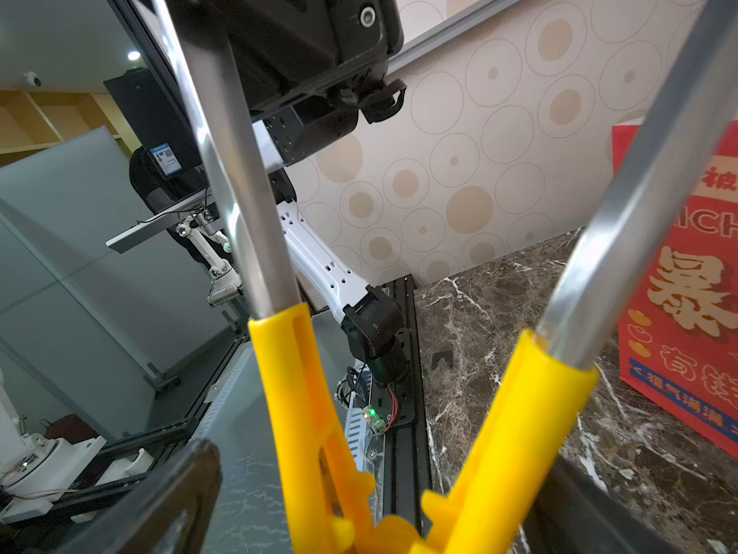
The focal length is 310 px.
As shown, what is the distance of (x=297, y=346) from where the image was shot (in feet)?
0.29

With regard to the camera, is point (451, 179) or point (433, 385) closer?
point (433, 385)

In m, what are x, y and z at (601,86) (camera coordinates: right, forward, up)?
(0.440, 0.591, 0.337)

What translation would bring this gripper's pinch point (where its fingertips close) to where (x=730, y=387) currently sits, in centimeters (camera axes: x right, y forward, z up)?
(29.2, 15.8, -3.3)

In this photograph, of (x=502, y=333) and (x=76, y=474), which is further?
(x=76, y=474)

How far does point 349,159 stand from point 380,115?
0.45m

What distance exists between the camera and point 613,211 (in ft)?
0.19

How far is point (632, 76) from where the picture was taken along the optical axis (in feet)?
1.91

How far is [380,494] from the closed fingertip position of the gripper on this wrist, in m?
0.34

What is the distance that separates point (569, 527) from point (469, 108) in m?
0.68

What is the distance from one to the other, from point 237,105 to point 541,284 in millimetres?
577

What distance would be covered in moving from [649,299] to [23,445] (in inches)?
42.90

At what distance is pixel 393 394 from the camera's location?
1.553 feet

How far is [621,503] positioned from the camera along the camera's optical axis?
28.1 cm

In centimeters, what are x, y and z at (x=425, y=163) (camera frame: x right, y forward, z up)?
(12.1, 67.1, 23.0)

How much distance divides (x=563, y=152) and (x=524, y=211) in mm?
129

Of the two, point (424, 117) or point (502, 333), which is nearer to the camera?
point (502, 333)

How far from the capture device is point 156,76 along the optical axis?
1.984ft

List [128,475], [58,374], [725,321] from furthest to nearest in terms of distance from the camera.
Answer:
[58,374] → [128,475] → [725,321]

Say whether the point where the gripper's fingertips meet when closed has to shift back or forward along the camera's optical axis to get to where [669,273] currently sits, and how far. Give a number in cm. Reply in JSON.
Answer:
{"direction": "forward", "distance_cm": 16.7}

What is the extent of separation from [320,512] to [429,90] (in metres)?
0.68

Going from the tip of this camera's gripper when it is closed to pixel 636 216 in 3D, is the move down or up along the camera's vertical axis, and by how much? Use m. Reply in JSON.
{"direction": "up", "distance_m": 0.060}

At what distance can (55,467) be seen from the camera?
650 millimetres

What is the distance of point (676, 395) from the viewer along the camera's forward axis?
0.30 meters

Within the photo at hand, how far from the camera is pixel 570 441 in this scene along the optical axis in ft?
1.11

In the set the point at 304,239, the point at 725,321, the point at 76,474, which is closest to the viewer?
the point at 725,321

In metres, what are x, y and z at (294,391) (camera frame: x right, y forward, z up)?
(-0.021, 0.085, -0.029)
